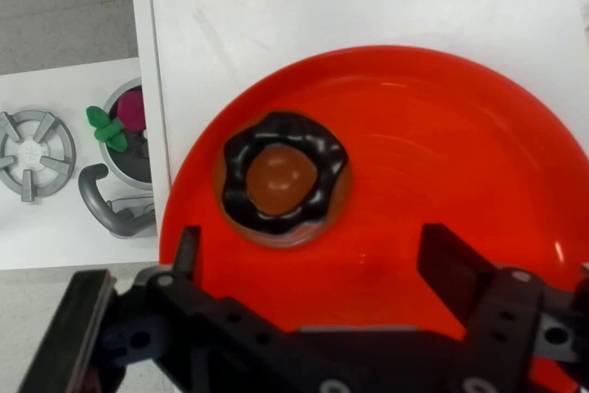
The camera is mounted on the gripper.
Prompt: Can I get the width of the donut, in m? A rough figure will do. Reply in plain English.
Response: 0.06 m wide.

Prompt: How distant is the donut located at (281, 179) from the orange plate located at (448, 175), in m? A rough figure will do. Reply in plain English.
Response: Somewhere around 0.08 m.

